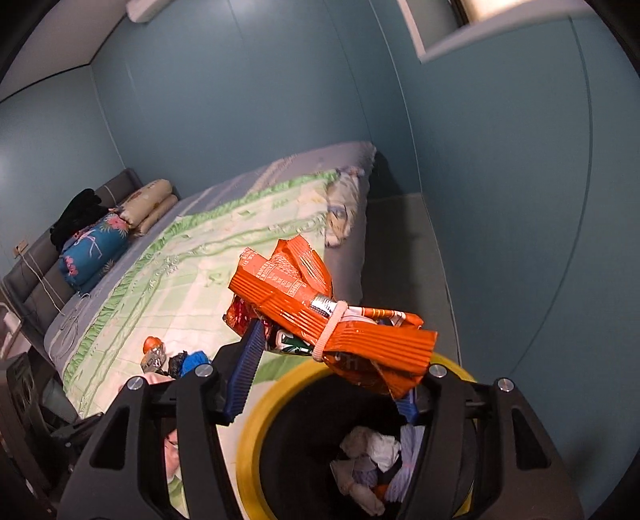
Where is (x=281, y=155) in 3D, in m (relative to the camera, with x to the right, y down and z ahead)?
(-0.292, -0.749, 1.651)

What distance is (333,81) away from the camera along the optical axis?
48.88 inches

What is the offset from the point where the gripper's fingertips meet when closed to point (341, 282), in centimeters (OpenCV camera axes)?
(4.5, 1.5, 43.1)

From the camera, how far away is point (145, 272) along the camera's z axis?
908 mm

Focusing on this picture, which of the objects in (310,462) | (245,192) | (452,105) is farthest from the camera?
(245,192)

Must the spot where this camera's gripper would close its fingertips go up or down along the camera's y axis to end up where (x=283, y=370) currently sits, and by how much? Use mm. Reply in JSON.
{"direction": "down", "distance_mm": 142}

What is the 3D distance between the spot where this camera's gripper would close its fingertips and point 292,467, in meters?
0.273

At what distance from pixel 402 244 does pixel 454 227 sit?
0.550 meters

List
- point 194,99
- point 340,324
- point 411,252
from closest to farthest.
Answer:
point 340,324
point 411,252
point 194,99

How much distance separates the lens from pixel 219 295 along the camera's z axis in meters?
0.574

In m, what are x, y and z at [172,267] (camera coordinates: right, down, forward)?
(-0.565, 0.031, 0.813)

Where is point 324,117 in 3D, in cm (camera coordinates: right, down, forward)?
(2.1, -92.8, 141.6)

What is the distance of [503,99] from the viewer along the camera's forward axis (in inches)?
7.64

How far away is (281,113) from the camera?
4.728ft

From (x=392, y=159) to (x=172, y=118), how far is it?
1.808m

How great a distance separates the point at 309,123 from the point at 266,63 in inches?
21.49

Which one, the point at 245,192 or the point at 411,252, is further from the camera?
the point at 245,192

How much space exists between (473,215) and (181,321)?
0.756 m

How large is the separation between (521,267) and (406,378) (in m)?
0.310

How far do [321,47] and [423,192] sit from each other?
117.5 cm

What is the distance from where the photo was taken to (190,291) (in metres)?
0.642

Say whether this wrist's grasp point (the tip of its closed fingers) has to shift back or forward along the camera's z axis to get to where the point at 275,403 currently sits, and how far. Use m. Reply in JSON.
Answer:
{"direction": "forward", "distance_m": 0.118}

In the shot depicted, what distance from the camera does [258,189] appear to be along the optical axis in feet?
4.072

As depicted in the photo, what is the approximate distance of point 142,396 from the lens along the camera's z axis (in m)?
0.056

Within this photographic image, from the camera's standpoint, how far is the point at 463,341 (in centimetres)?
65.6

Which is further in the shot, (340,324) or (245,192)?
(245,192)

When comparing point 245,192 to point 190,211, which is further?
point 190,211
